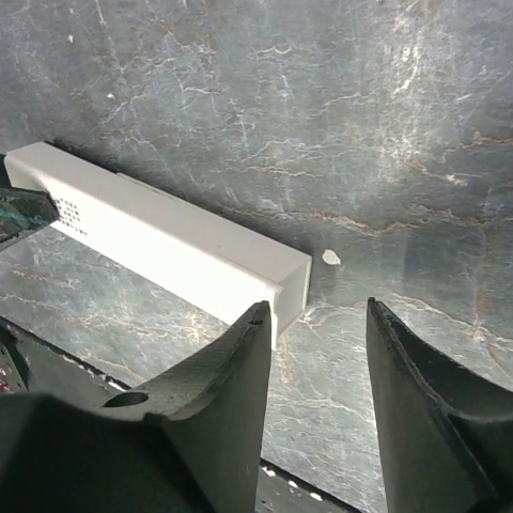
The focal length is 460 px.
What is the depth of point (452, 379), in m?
0.083
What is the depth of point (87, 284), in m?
0.276
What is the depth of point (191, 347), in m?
0.248
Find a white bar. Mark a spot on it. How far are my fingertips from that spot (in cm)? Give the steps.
Where the fingertips would meet: pixel (318, 311), depth ~ 14.9 cm
White bar: pixel (219, 264), depth ~ 16.4 cm
Forward = object depth - fingertip depth = 16.4 - 14.9 = 1.5 cm
Right of the fingertips ~ -3.5 cm
Down from the fingertips ~ -1.5 cm
Distance = sqrt(forward**2 + right**2 + down**2) = sqrt(1.5**2 + (-3.5)**2 + (-1.5)**2) = 4.1 cm
